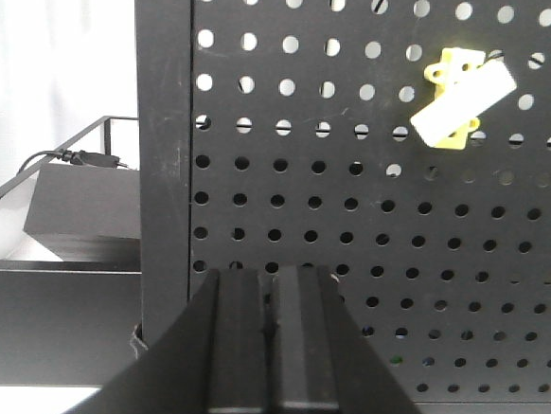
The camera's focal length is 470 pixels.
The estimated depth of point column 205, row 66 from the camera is 17.3 centimetres.
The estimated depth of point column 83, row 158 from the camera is 42.5 centimetres.
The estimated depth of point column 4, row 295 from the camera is 23.9 centimetres.
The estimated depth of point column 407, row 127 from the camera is 18.7 centimetres.
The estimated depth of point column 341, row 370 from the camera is 7.6 centimetres.
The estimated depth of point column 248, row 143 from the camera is 18.5 centimetres.
